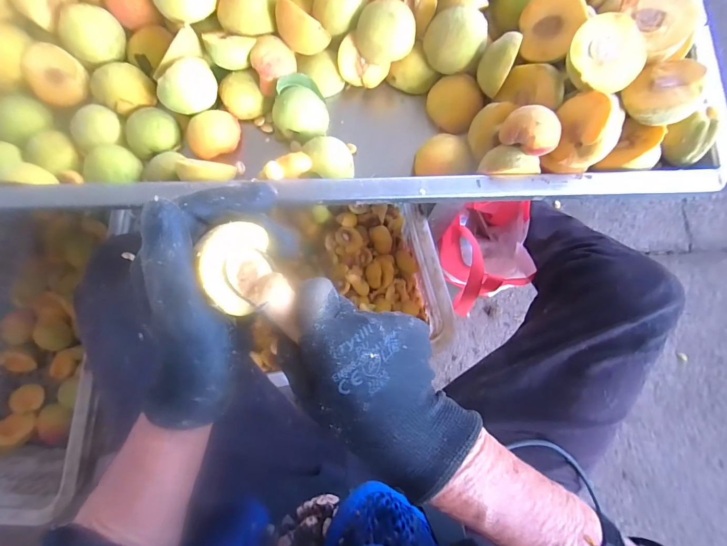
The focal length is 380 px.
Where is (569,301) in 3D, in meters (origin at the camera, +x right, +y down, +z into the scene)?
(0.242, 0.034, 0.453)

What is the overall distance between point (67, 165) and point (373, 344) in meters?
0.399

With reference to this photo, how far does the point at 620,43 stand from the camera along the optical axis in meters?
0.345

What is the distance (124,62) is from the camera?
0.405 meters

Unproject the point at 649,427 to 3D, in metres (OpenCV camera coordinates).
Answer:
(0.566, 0.305, 0.762)

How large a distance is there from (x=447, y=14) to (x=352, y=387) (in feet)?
1.229

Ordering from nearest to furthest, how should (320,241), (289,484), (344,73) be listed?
(289,484) → (344,73) → (320,241)

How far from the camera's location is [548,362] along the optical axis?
0.408 metres

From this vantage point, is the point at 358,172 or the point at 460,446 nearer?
the point at 460,446

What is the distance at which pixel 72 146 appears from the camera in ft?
1.283

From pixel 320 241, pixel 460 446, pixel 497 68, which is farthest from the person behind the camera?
pixel 320 241

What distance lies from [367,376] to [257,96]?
0.345 metres

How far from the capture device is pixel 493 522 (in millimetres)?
213

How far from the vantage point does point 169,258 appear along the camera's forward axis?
0.189 meters

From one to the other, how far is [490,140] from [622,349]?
0.823 ft

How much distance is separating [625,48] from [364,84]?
0.245 meters

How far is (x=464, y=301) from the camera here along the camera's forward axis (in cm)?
58.1

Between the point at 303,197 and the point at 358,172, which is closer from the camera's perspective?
the point at 303,197

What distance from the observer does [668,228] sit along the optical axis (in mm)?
878

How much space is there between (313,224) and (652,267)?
1.459 feet

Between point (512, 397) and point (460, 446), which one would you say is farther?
point (512, 397)

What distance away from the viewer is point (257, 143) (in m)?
0.420

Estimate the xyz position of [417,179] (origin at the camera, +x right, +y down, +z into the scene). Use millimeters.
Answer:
(51, -89, 365)
